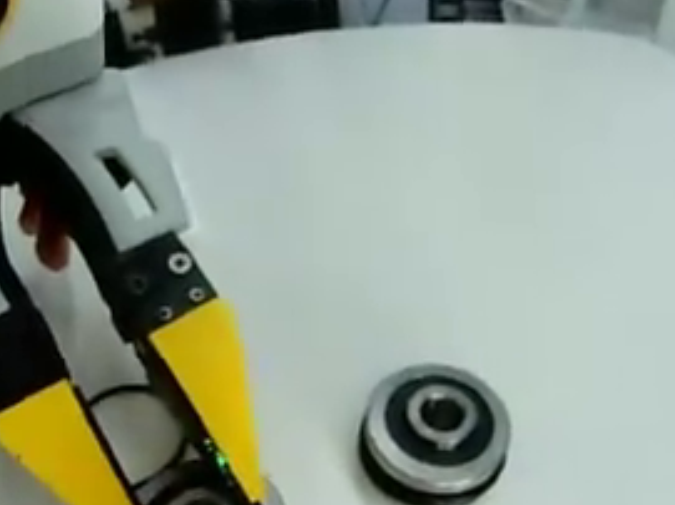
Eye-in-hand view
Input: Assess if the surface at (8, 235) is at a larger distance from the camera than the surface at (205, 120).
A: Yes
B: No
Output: B
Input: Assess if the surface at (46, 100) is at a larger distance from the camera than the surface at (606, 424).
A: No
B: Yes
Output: A
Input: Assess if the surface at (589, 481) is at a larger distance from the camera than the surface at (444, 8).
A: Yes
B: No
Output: B
